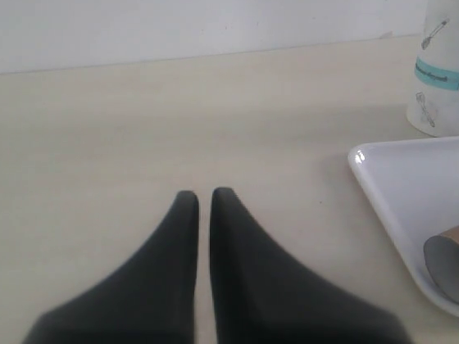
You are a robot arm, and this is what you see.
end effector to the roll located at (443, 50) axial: 29.9 cm.
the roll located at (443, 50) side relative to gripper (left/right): Right.
